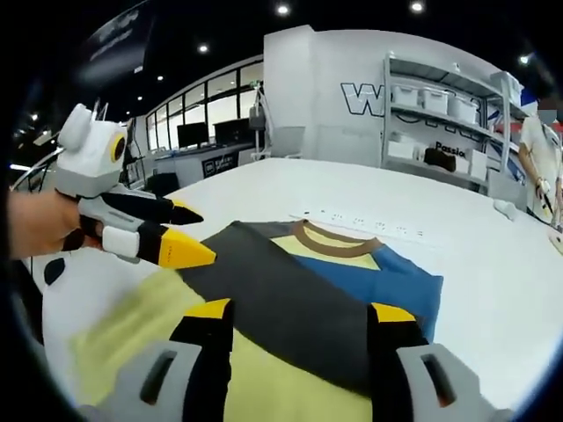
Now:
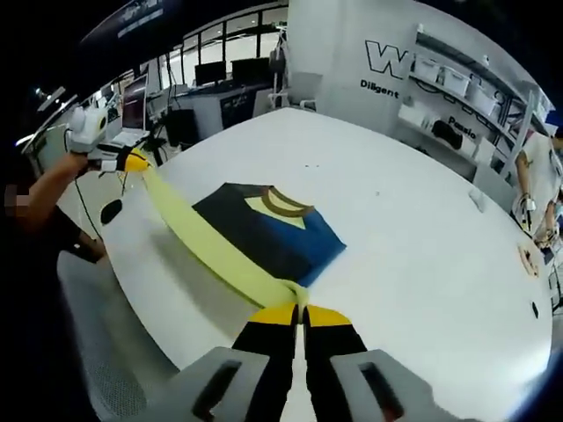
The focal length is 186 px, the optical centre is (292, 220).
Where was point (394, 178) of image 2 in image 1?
[426, 209]
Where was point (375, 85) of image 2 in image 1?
[357, 129]
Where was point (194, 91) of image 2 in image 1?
[177, 153]
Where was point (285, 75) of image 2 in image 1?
[266, 132]
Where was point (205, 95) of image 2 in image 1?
[187, 156]
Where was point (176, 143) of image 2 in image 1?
hidden
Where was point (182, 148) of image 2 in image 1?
hidden
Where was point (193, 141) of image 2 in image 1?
hidden
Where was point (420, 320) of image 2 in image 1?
out of view
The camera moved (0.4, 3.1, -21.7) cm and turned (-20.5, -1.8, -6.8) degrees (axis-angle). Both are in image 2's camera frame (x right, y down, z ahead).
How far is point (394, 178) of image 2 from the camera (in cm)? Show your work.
Match in image 1: (426, 209)
Lens distortion: too large to triangulate
Depth ≈ 55.7 cm
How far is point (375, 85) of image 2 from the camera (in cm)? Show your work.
Match in image 1: (357, 129)
Lens distortion: too large to triangulate
Depth ≈ 178.0 cm
